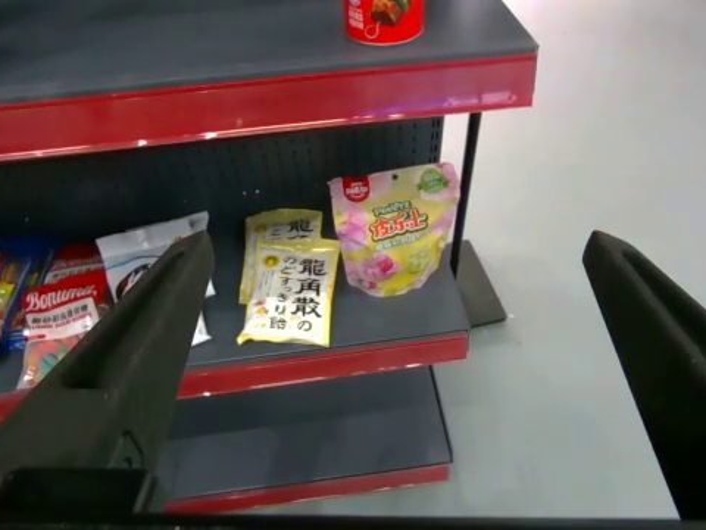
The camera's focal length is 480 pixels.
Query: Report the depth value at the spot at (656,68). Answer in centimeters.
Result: Around 201.1 cm.
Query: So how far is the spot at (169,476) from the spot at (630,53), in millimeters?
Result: It comes to 2356 mm.
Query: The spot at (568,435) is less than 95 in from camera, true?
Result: Yes.
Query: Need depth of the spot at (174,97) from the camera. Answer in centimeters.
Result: About 36.7 cm.
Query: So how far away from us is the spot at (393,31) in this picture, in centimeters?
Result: Around 38.3 cm.
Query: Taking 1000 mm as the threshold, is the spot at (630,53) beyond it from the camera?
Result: Yes.
